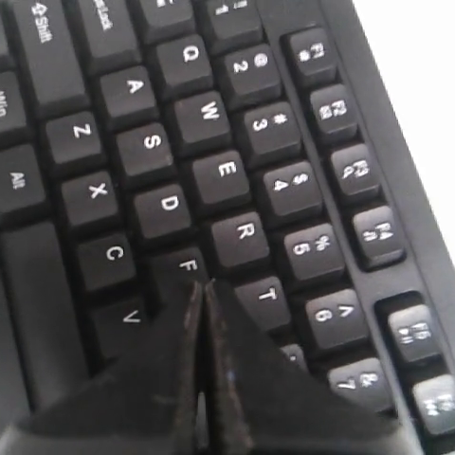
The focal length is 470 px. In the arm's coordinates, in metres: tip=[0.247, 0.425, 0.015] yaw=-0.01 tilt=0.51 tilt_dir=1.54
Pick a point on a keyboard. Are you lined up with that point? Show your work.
Keyboard: at (123, 151)
Going straight down, the gripper lands at: (201, 335)
Gap right in the picture ~ -0.024 m
Gap up in the picture ~ 0.052 m
Picture right, in the arm's axes = (cos(yaw), sin(yaw)) = (cos(-0.01), sin(-0.01)) = (1.000, -0.010)
Picture up, in the arm's axes = (-sin(yaw), cos(yaw)) = (0.010, 1.000)
Move = gap right * picture right + gap up * picture up = -0.024 * (1.000, -0.010) + 0.052 * (0.010, 1.000) = (-0.023, 0.052) m
Target = tip + move = (0.247, 0.425) + (-0.023, 0.052) = (0.224, 0.477) m
Distance to move = sqrt((-0.023)**2 + 0.052**2) = 0.057 m
Lined up (within 0.02 m)? 0.057 >= 0.02, so no
